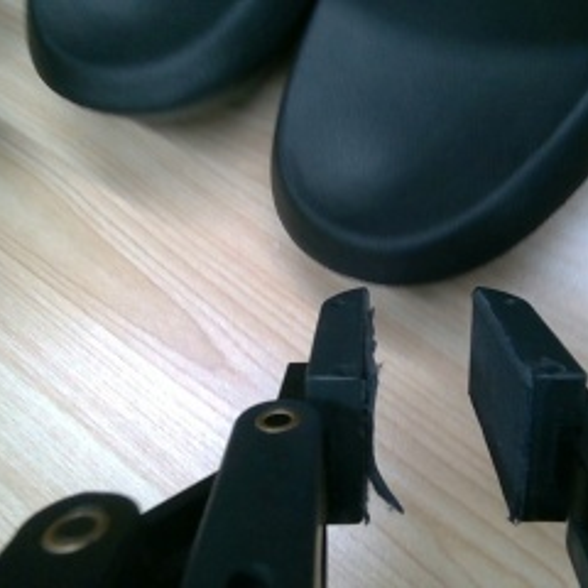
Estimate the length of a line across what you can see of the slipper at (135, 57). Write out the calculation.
Physical span ≈ 6.8 cm
Edges: (33, 57), (273, 57)
Apparent span = 273 - 33 = 240 px
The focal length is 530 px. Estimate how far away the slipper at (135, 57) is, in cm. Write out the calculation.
Depth = focal length × physical span / apparent span = 530 × 6.8 / 240 = 15.0 cm
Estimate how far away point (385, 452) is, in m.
0.144
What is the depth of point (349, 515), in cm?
7.6
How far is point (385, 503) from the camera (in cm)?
14.0
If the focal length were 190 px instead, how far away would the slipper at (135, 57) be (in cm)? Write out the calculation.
Depth = focal length × physical span / apparent span = 190 × 6.8 / 240 = 5.4 cm
